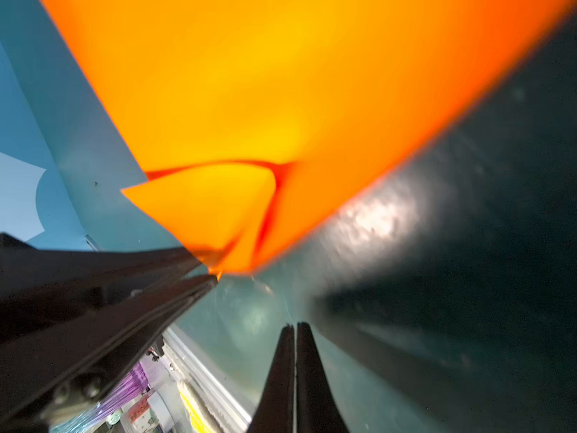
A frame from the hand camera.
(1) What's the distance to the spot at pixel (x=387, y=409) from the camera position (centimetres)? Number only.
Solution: 9.1
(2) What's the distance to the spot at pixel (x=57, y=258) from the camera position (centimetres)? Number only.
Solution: 9.6
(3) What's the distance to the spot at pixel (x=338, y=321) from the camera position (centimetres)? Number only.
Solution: 9.1
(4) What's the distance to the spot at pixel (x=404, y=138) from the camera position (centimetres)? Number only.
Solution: 5.3
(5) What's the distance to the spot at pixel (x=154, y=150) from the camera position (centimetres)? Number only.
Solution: 11.9
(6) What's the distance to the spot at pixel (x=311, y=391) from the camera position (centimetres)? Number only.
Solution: 6.6
